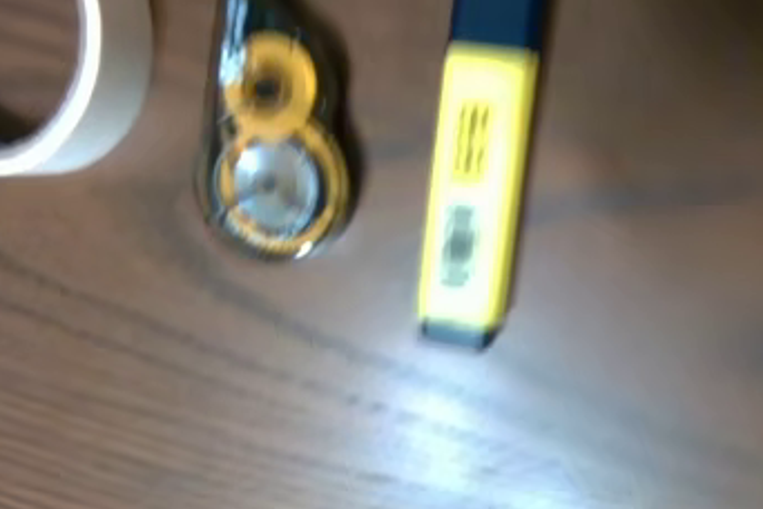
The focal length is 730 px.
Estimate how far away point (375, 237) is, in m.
0.22
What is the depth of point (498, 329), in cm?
22.1
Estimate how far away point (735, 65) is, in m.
0.19
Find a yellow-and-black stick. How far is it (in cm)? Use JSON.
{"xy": [471, 251], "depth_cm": 19.9}
